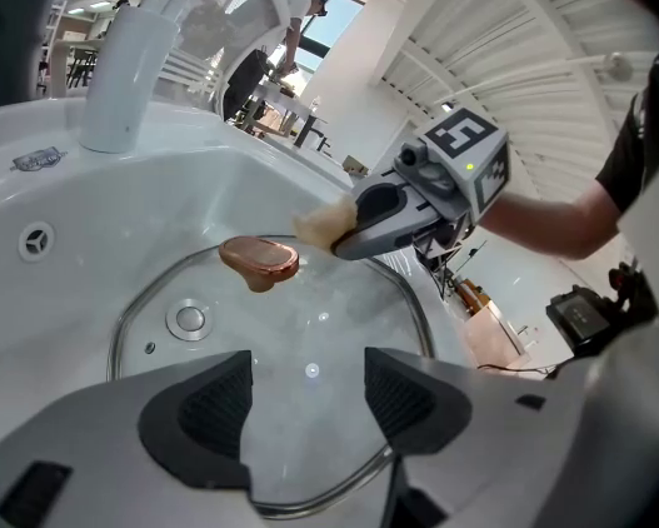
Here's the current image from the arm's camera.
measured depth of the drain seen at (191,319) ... 19.8 centimeters
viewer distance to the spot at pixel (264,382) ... 20.0 centimeters
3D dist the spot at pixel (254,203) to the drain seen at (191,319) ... 20.7 centimeters
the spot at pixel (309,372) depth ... 23.9 centimeters
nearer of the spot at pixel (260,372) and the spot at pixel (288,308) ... the spot at pixel (260,372)
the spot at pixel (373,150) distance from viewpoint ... 380.2 centimeters
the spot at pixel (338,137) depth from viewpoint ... 361.5 centimeters
